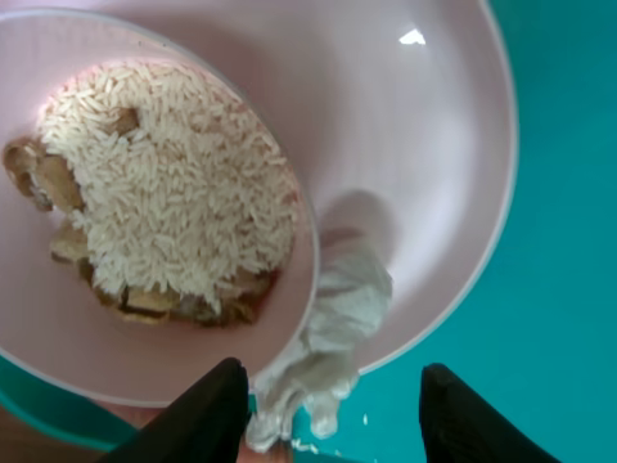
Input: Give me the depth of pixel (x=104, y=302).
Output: 15.5 cm
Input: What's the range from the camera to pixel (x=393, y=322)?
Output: 16.2 cm
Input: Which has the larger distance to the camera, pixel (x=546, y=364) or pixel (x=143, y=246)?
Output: pixel (x=546, y=364)
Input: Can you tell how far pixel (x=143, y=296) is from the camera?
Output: 14.7 cm
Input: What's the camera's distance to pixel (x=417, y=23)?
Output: 12.8 cm
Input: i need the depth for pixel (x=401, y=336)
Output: 16.0 cm
